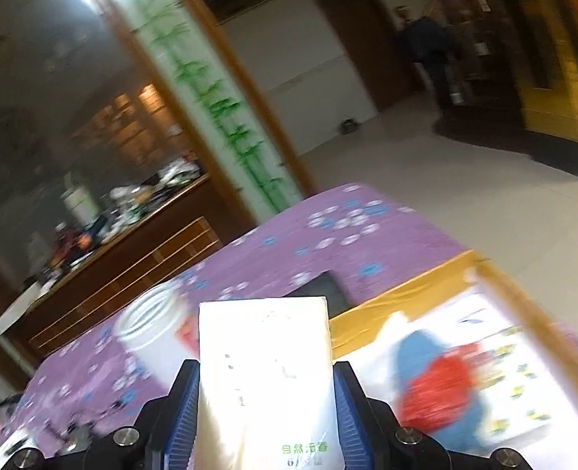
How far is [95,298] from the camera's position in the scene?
1187mm

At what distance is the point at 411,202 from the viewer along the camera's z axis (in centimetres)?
212.2

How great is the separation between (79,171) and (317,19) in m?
4.055

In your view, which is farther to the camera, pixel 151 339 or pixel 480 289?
pixel 151 339

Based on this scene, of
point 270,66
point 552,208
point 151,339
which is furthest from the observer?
point 270,66

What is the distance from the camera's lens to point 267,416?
99mm

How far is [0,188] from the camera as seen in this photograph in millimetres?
1163

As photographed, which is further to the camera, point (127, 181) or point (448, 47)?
point (448, 47)

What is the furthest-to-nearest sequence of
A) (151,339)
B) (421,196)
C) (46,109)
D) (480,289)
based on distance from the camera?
1. (421,196)
2. (46,109)
3. (151,339)
4. (480,289)

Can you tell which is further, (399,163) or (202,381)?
(399,163)

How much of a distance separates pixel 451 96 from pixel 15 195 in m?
3.285

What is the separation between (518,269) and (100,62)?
72.07 inches

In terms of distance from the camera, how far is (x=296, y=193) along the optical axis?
1436 mm

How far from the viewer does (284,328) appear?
11.8 cm

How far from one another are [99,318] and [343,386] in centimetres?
137.9

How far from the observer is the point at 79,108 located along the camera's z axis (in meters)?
1.140

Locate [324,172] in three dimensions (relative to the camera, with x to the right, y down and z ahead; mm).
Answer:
(361, -630, 3474)

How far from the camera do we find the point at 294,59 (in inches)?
164.32

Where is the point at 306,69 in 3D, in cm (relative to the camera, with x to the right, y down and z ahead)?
(25.1, -216.4, 424.3)

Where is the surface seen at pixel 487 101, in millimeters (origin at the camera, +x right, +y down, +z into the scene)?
(1609, -1117, 2380)

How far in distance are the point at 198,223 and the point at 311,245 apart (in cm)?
77.6

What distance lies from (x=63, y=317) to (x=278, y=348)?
1439 millimetres

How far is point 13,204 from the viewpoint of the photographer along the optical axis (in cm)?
120.7
